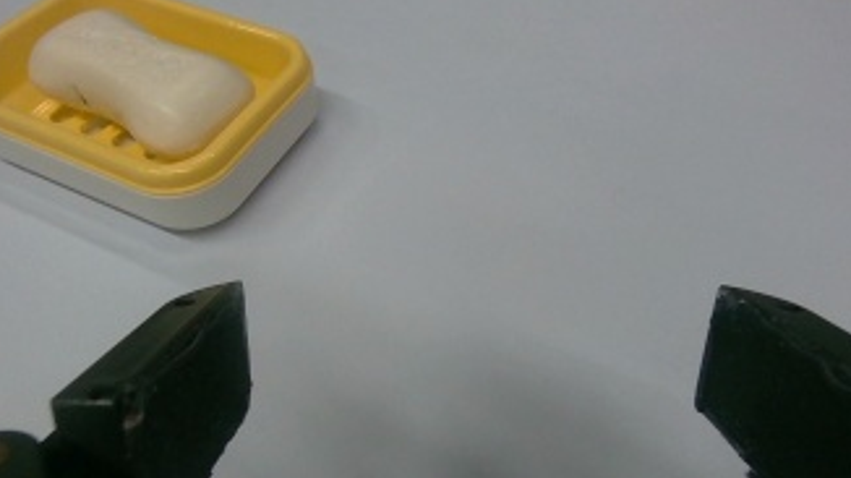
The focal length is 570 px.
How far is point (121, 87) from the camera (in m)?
0.212
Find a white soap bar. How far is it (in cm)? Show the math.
Position in the image: (108, 69)
Edge pixels: (117, 122), (158, 40)
Apparent size = sqrt((158 - 117)^2 + (122 - 40)^2) = 92 px
Actual size ≈ 3.7 cm
Depth = focal length * actual size / apparent size = 570 * 3.7 / 92 = 22.9 cm
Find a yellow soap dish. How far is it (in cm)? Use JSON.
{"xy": [181, 191], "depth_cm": 19.5}
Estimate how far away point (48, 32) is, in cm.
22.7
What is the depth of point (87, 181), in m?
0.211
